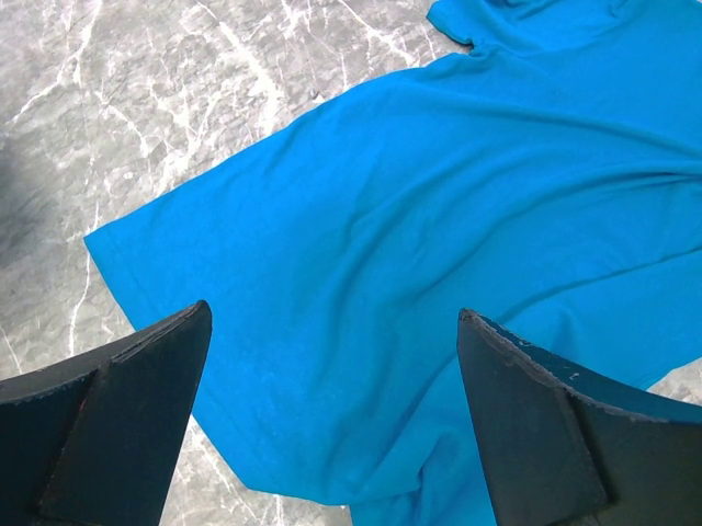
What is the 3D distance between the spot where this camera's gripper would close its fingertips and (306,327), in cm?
18.2

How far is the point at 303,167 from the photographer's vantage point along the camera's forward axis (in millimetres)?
361

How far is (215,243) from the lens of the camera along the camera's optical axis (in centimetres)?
34.5

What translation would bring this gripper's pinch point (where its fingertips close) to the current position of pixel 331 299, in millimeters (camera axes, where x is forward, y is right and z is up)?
(183, -8, -8)

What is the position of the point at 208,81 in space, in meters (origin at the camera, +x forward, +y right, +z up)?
(0.388, -0.128, 0.168)

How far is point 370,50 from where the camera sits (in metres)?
0.397

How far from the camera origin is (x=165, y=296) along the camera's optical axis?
0.334m

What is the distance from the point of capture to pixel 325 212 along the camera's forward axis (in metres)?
0.350

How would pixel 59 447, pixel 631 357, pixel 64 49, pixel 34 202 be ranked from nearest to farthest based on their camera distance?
pixel 59 447 < pixel 631 357 < pixel 34 202 < pixel 64 49

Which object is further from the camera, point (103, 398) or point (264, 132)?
point (264, 132)

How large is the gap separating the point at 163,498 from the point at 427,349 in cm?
23.5

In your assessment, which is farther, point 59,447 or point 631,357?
point 631,357

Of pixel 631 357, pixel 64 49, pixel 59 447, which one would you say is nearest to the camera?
pixel 59 447

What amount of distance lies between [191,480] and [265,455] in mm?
56

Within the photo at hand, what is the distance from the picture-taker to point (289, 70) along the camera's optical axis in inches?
15.41

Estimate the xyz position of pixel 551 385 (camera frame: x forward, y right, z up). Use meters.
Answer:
(0.082, 0.039, -0.023)

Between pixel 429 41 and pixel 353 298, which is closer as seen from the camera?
pixel 353 298

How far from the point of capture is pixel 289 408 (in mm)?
311

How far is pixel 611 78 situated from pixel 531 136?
0.103m

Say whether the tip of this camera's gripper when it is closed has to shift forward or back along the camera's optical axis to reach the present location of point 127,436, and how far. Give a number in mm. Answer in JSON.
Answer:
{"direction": "back", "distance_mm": 54}

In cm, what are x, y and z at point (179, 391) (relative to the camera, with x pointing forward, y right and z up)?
(12.2, -4.9, -3.6)

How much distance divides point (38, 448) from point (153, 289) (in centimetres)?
28.7

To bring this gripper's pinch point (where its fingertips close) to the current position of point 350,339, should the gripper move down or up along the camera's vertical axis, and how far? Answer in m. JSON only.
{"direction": "down", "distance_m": 0.038}

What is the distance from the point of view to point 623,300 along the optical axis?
1.086ft

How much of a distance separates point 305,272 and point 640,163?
0.298m

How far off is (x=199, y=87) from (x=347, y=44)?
0.466 ft

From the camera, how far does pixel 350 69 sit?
0.392 meters
